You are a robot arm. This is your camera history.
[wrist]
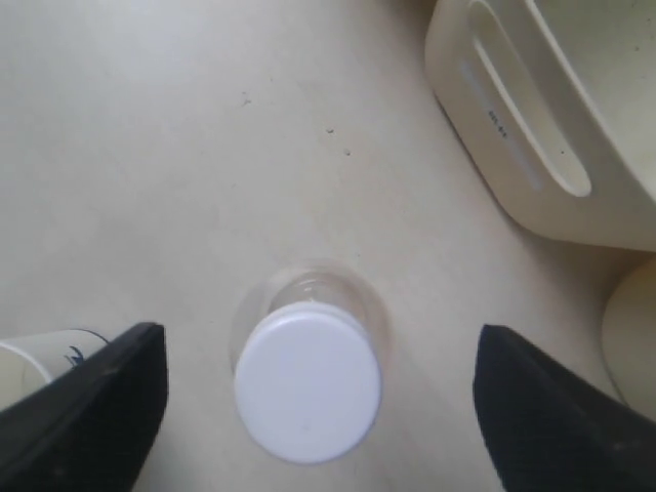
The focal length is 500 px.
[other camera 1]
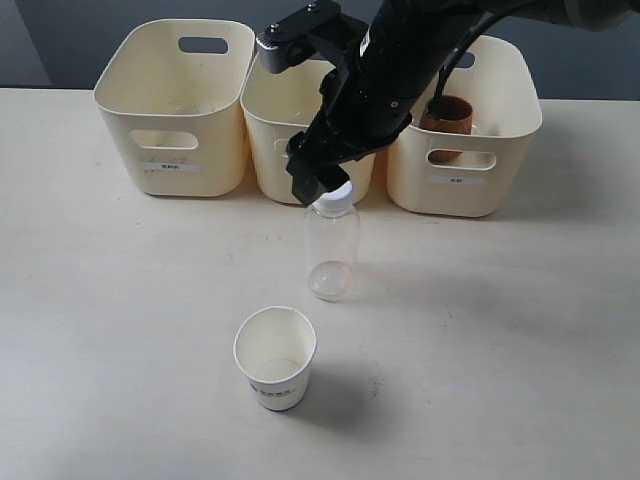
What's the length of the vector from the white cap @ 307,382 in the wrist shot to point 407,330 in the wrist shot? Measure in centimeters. Just about 16.1 cm.
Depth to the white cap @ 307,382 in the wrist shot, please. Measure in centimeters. Its depth is about 12.9 cm.
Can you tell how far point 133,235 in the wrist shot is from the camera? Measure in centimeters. Its depth is about 28.5 cm.
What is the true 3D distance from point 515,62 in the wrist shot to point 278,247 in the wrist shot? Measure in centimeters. Just about 15.8 cm.
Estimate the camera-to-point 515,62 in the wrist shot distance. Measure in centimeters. About 17.5 cm.
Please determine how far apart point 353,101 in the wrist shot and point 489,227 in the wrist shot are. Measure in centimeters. Around 10.5 cm.
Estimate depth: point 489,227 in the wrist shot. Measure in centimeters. It's about 28.3 cm away.
